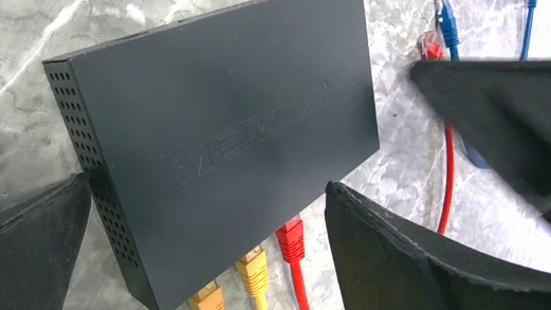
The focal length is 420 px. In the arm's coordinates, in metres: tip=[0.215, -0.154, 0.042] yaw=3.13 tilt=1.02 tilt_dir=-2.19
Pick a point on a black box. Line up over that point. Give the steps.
Black box: pixel (223, 126)
Where the gripper would land: (192, 185)
Offset right in the picture: about 0.015 m
Offset up in the picture: about 0.021 m
Picture right, in the arm's axes = (cos(yaw), sin(yaw)) = (cos(3.13), sin(3.13)) = (-1.000, 0.012)
Picture up, in the arm's axes = (-sin(yaw), cos(yaw)) = (-0.012, -1.000)
Move = offset right * picture right + offset up * picture up = 0.015 * (-1.000, 0.012) + 0.021 * (-0.012, -1.000) = (-0.015, -0.021) m
New position = tip + move = (0.215, -0.154) + (-0.015, -0.021) = (0.200, -0.175) m
Distance to move = sqrt((-0.015)^2 + (-0.021)^2) = 0.026 m
Lined up already (within 0.02 m)? 0.026 >= 0.02, so no
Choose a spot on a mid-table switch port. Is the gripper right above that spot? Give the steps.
Mid-table switch port: pixel (253, 255)
Where the gripper would land: (192, 185)
Offset right in the picture: about 0.043 m
Offset up in the picture: about -0.041 m
Picture right, in the arm's axes = (cos(yaw), sin(yaw)) = (cos(3.13), sin(3.13)) = (-1.000, 0.012)
Picture up, in the arm's axes = (-sin(yaw), cos(yaw)) = (-0.012, -1.000)
Move = offset right * picture right + offset up * picture up = 0.043 * (-1.000, 0.012) + (-0.041) * (-0.012, -1.000) = (-0.043, 0.042) m
New position = tip + move = (0.215, -0.154) + (-0.043, 0.042) = (0.172, -0.112) m
Distance to move = sqrt((-0.043)^2 + 0.042^2) = 0.060 m
Lined up (within 0.02 m)? 0.060 >= 0.02, so no
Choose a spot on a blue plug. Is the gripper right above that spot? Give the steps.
Blue plug: pixel (444, 12)
Where the gripper would land: (192, 185)
Offset right in the picture: about 0.256 m
Offset up in the picture: about 0.100 m
Picture right, in the arm's axes = (cos(yaw), sin(yaw)) = (cos(3.13), sin(3.13)) = (-1.000, 0.012)
Picture up, in the arm's axes = (-sin(yaw), cos(yaw)) = (-0.012, -1.000)
Move = offset right * picture right + offset up * picture up = 0.256 * (-1.000, 0.012) + 0.100 * (-0.012, -1.000) = (-0.257, -0.097) m
New position = tip + move = (0.215, -0.154) + (-0.257, -0.097) = (-0.042, -0.251) m
Distance to move = sqrt((-0.257)^2 + (-0.097)^2) = 0.275 m
Lined up (within 0.02 m)? 0.275 >= 0.02, so no
